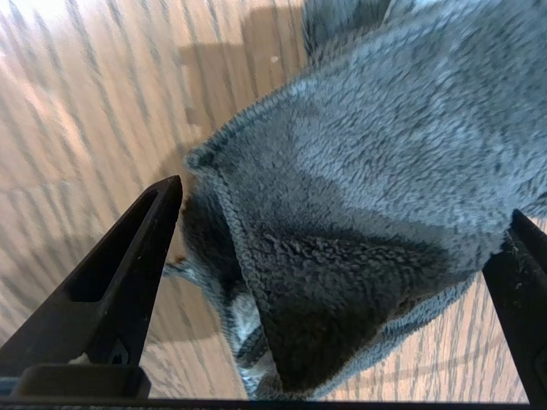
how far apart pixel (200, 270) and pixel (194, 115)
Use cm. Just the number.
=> 5.3
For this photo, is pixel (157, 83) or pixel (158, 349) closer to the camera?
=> pixel (157, 83)
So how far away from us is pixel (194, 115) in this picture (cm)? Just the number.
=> 12.3
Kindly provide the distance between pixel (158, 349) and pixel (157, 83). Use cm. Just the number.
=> 12.7
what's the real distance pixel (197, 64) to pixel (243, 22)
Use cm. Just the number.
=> 1.9
